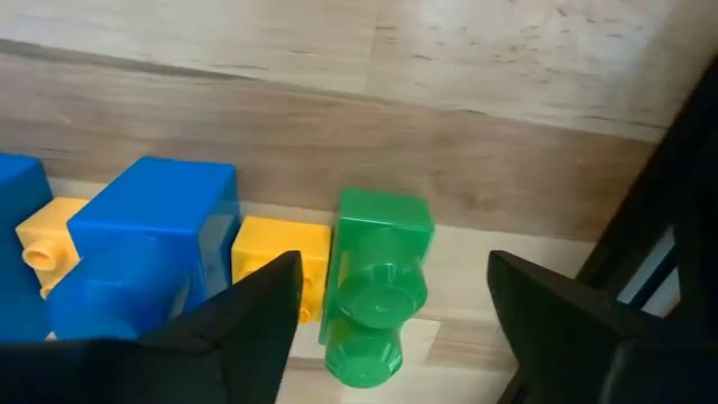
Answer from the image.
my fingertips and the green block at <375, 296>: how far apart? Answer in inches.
0.5 in
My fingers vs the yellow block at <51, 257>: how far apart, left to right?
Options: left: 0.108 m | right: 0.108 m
left: 0.108 m
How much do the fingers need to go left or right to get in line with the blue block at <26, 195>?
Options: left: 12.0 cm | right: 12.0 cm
left: 12.0 cm
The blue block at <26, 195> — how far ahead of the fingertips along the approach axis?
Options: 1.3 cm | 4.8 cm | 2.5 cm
1.3 cm
